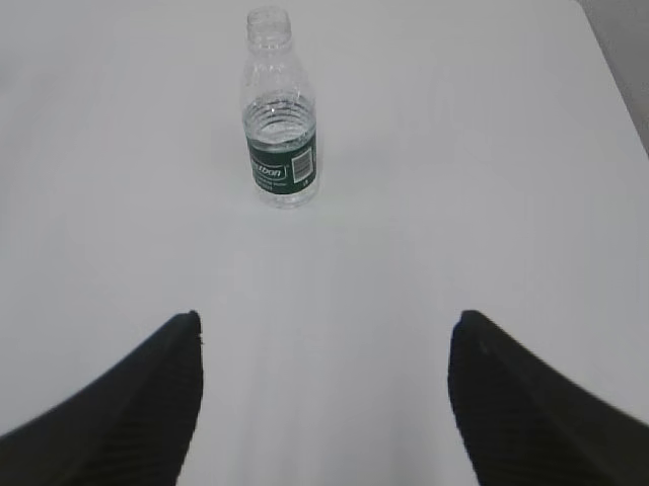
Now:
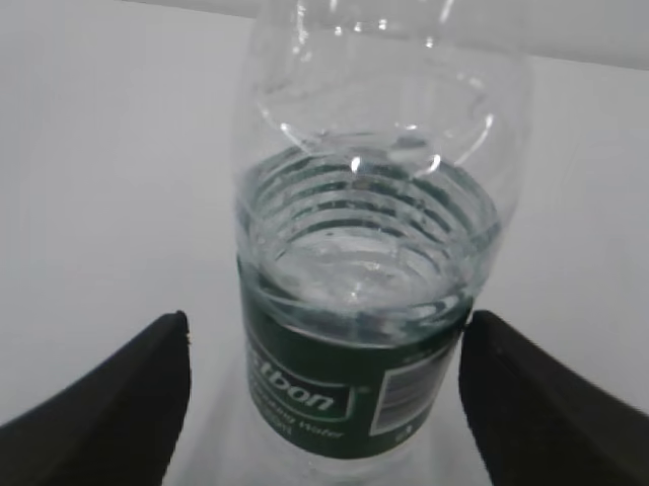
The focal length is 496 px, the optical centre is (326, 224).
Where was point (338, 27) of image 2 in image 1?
out of view
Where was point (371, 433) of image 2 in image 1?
[295, 182]
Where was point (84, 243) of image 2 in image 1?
[165, 146]
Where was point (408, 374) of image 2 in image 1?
[298, 159]
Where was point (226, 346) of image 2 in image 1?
[240, 176]
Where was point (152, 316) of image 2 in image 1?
[207, 170]
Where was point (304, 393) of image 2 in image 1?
[272, 171]
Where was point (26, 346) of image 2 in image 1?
[163, 188]
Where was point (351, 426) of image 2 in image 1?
[287, 180]
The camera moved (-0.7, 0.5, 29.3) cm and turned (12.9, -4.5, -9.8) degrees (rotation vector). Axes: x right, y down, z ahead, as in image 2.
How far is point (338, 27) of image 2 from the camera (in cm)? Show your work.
Match in image 1: out of view, so can't triangulate
Depth ~ 44.3 cm
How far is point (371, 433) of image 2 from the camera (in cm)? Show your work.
Match in image 1: (295, 182)
Lens distortion: small
Without the rotation = (295, 182) rotated by (-12.9, 4.5, 9.8) degrees = (332, 292)
Parallax in y = 292 - 433 = -141 px
Pixels from centre = 292 - 224 = 68 px
Depth = (focal length * move down - pixels from centre * move ahead) / parallax = (496 * 0.5 - 68 * 29.3) / (-141) = (248 - 1992.4) / (-141) = -1744.4 / (-141) = 12.4 cm
